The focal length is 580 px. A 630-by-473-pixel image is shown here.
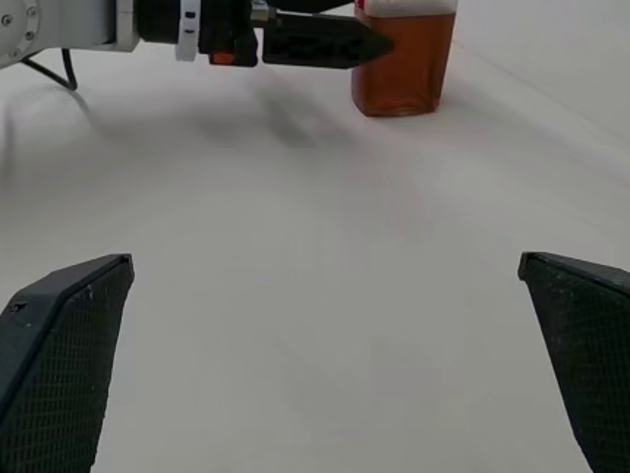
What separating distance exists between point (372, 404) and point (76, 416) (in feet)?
0.507

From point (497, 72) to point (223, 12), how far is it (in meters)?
0.228

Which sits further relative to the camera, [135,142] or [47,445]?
[135,142]

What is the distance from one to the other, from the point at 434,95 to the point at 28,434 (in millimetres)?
356

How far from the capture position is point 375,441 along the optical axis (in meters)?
0.205

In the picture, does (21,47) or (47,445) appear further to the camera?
(21,47)

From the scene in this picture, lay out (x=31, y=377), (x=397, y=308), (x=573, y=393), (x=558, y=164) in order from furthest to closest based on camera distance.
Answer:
(x=558, y=164) → (x=397, y=308) → (x=573, y=393) → (x=31, y=377)

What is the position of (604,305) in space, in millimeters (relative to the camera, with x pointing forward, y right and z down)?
(84, 40, 9)

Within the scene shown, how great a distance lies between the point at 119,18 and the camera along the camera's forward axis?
303 mm

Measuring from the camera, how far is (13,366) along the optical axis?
6.2cm

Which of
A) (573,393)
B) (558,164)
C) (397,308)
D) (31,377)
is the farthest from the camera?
(558,164)

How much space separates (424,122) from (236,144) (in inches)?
4.84

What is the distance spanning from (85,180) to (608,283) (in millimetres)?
299

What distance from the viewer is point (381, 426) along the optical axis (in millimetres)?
209

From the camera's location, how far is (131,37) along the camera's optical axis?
0.312m

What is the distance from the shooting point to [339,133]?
1.211 ft

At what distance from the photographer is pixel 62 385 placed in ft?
0.233

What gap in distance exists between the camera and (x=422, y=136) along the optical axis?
0.369m

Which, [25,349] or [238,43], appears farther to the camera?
[238,43]

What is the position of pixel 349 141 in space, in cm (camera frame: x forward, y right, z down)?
(36.3, 2.0, -6.0)

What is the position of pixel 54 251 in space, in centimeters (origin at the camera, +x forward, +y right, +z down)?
(28.0, -13.0, 0.7)

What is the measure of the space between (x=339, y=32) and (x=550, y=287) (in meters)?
0.251

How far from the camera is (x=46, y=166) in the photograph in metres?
0.335
